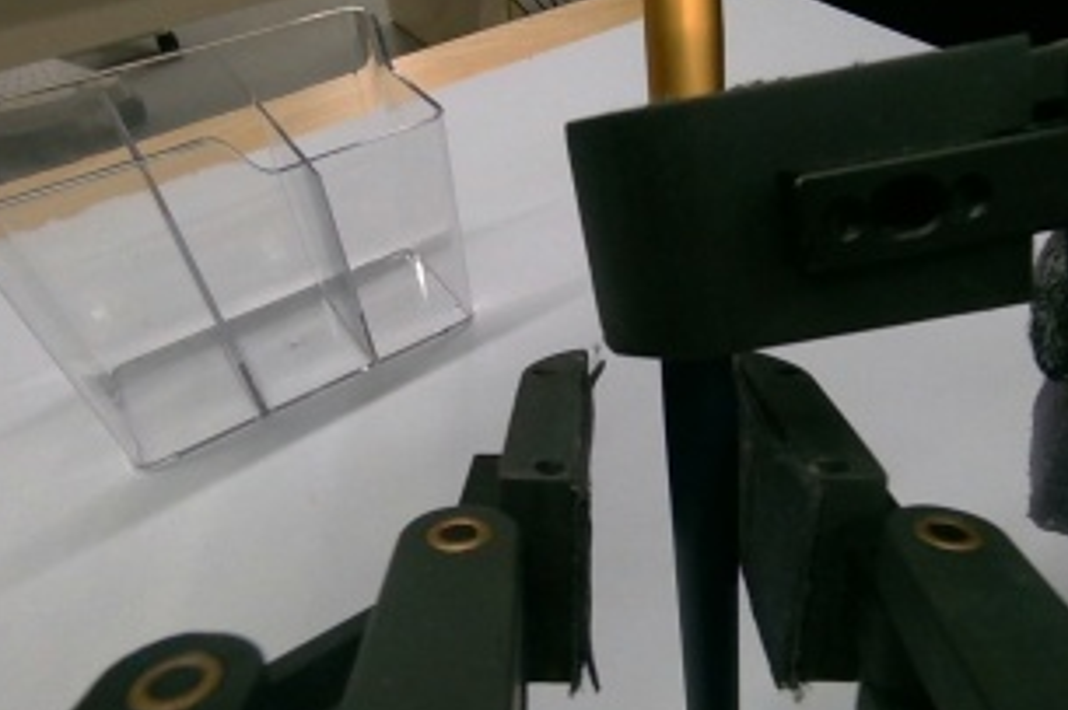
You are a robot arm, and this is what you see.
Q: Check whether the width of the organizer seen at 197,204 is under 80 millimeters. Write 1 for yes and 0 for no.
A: 0
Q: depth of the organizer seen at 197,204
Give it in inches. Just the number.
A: 7.9
